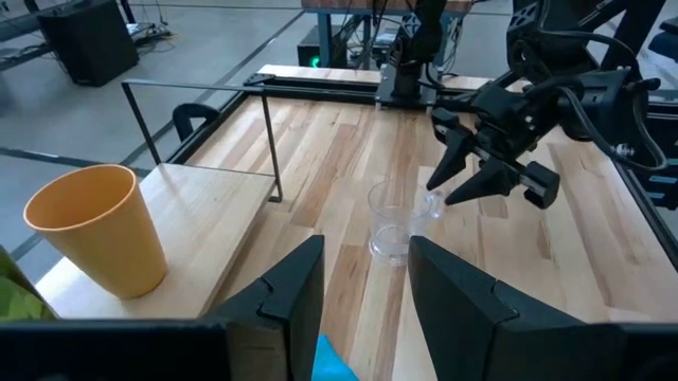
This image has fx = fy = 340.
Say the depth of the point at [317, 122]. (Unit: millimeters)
That's 720 mm.
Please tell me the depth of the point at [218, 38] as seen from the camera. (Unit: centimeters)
It's 390 cm away.
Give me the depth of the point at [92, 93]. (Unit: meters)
I'd say 2.98 m.
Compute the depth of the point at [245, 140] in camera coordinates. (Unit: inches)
I'd estimate 27 in.
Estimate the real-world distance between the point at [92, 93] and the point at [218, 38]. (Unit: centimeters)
That's roughly 150 cm.
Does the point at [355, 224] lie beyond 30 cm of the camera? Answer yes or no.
yes
